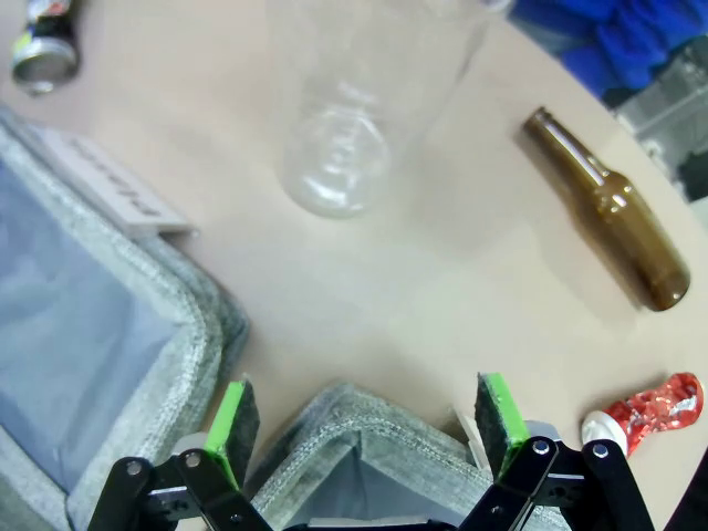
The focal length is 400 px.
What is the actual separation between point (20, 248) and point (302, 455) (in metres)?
0.246

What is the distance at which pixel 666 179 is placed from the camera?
0.326 metres

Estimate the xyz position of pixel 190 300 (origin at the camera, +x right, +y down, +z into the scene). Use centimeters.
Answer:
(-6.4, 1.1, 14.9)

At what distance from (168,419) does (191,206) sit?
0.155 m

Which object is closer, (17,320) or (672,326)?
(17,320)

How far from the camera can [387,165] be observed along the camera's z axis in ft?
0.910

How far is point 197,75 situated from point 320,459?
0.285m

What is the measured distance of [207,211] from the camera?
25.5 centimetres

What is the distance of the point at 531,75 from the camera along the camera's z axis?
0.312m

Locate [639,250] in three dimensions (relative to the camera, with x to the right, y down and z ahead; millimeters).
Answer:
(236, -18, 276)

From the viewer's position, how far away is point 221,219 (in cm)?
25.5

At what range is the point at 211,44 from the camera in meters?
0.272

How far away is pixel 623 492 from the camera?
0.235ft

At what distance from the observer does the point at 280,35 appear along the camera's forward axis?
0.923ft

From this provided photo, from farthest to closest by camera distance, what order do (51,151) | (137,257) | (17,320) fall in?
(17,320)
(51,151)
(137,257)

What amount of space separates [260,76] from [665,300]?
1.245 feet

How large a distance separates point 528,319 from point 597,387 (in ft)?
0.303

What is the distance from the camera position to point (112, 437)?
0.502 ft

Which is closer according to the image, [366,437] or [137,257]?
[137,257]

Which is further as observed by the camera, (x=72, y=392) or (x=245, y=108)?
(x=245, y=108)

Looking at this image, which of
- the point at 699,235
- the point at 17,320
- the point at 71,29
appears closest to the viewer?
the point at 17,320

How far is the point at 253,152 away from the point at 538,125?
22.1cm

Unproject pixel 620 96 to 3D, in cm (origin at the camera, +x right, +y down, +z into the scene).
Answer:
(26.0, -17.3, 30.9)
